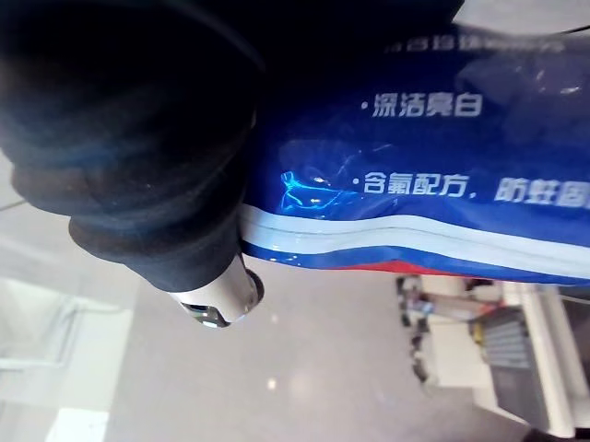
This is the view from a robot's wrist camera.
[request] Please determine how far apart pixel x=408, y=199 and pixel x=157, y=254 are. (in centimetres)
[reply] 6.2
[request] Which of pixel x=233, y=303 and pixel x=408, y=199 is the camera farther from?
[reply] pixel x=233, y=303
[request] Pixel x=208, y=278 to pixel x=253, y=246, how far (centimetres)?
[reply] 1.6
